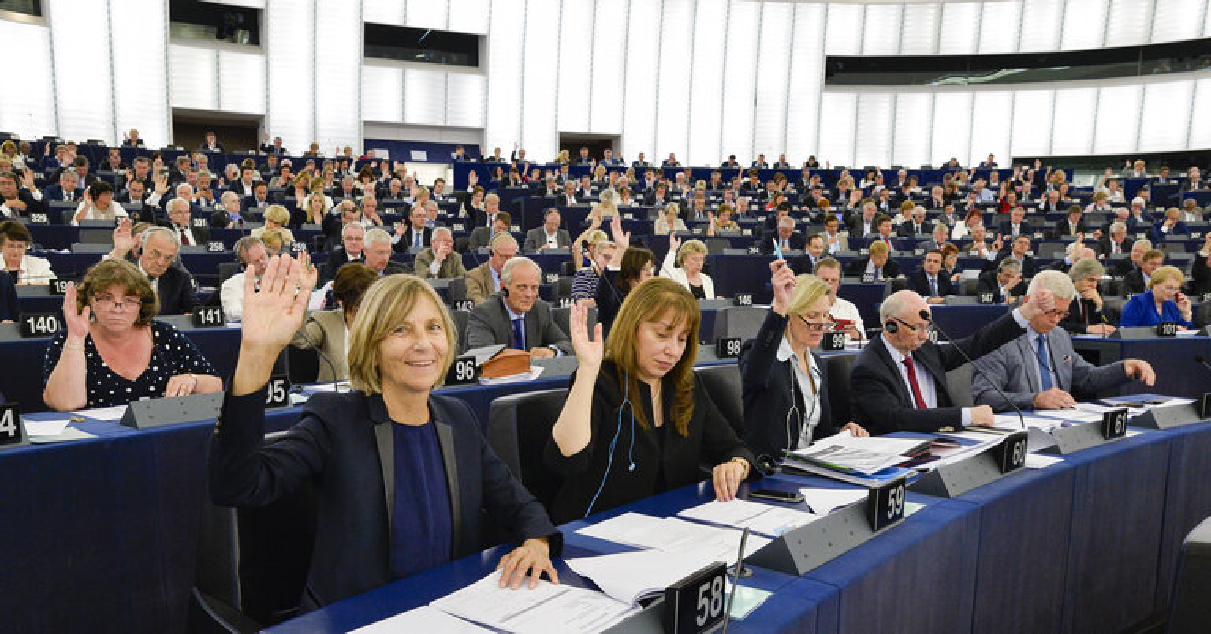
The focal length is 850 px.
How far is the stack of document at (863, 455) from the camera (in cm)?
221.3
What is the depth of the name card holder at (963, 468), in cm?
206.8
